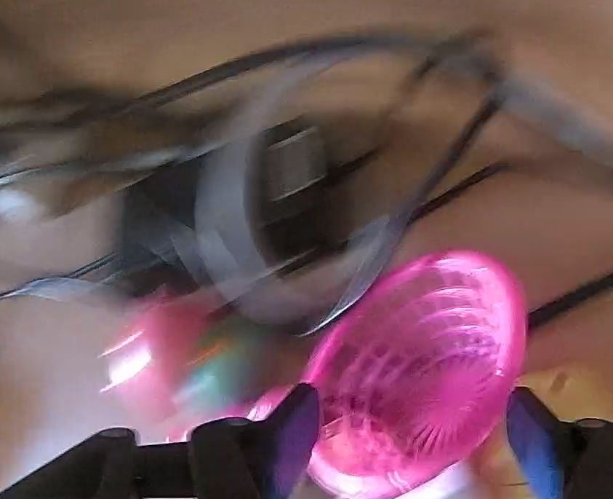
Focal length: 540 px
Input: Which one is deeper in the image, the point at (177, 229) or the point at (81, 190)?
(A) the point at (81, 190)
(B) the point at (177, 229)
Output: A
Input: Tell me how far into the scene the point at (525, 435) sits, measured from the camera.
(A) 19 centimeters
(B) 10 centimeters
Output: B
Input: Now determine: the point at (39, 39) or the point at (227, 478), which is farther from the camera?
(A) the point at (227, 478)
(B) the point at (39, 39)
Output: B
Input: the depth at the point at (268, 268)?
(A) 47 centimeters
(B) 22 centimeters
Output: B
